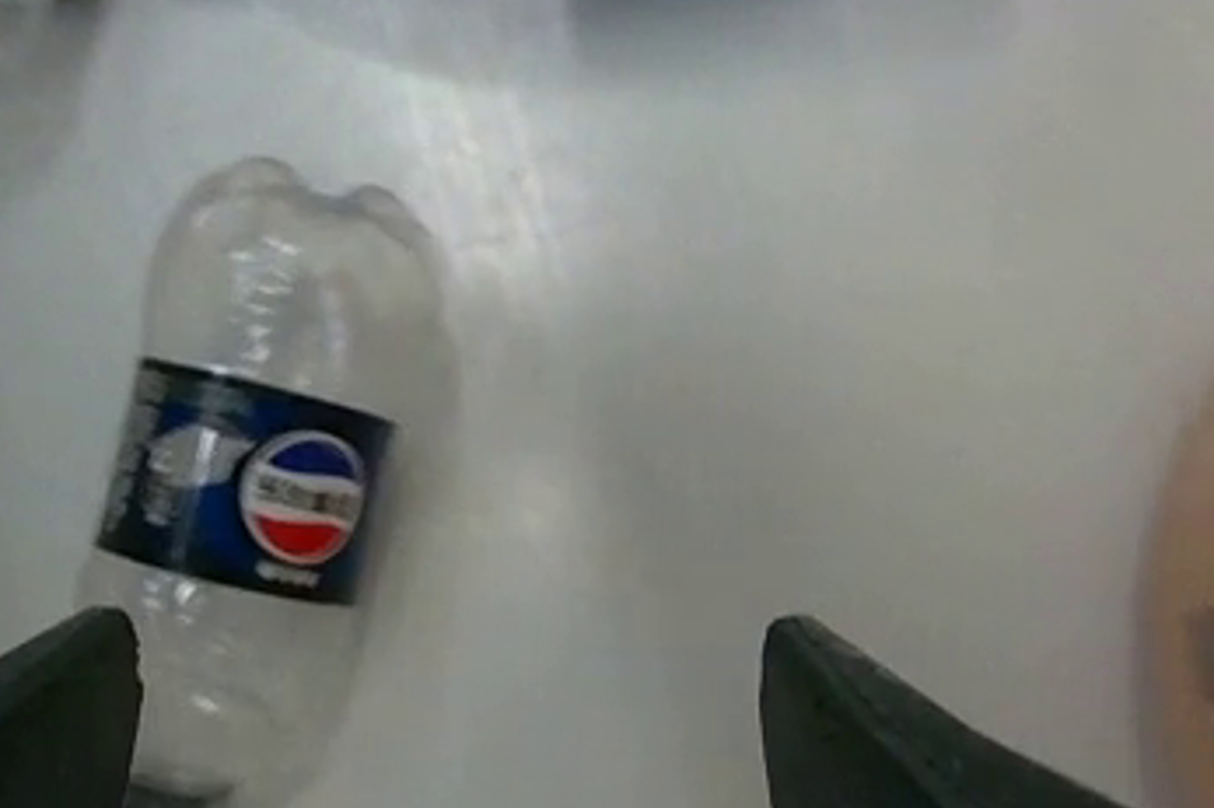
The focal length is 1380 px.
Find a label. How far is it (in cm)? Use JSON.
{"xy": [243, 480], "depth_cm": 27.2}
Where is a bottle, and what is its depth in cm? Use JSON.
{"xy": [292, 365], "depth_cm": 27.8}
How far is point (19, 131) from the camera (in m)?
0.347
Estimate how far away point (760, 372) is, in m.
0.327
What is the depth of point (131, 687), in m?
0.147
